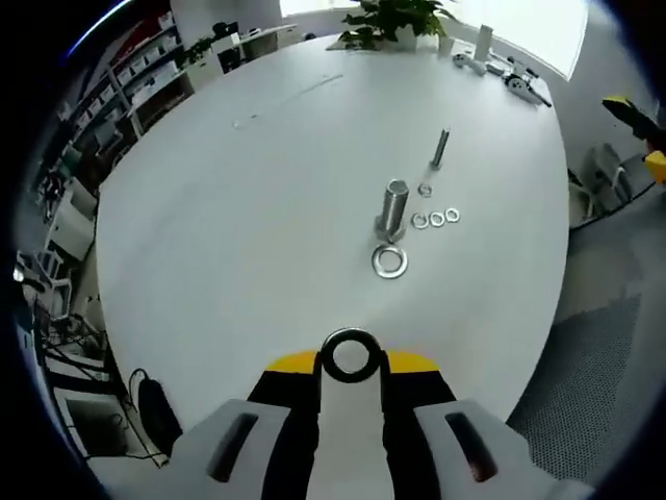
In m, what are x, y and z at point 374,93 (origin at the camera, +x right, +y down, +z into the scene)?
(0.054, -0.326, 0.357)

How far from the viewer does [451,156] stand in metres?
0.270

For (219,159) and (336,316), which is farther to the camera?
(219,159)

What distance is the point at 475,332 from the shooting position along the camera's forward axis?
17.8 centimetres

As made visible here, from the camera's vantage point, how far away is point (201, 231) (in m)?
0.243

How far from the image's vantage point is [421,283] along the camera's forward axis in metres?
0.202

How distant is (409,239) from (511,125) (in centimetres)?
41.2

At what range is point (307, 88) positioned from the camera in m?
0.386

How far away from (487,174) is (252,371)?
14.93 inches

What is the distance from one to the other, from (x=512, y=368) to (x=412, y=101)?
1.490 feet

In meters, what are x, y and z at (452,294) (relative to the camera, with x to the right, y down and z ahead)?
(0.102, 0.038, 0.195)

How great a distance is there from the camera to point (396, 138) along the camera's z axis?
0.288 m

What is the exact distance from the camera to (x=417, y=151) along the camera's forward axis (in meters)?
0.274

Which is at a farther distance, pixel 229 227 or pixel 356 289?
pixel 229 227

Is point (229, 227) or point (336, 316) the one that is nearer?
point (336, 316)

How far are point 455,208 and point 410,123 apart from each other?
17.7cm

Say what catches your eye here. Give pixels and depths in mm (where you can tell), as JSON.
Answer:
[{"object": "upright threaded stud", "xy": [392, 206], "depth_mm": 175}, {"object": "large washer", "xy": [388, 263], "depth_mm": 212}, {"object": "dark ring washer", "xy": [350, 356]}, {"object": "bolt", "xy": [439, 148], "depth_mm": 229}]

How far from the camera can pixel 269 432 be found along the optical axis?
0.044m
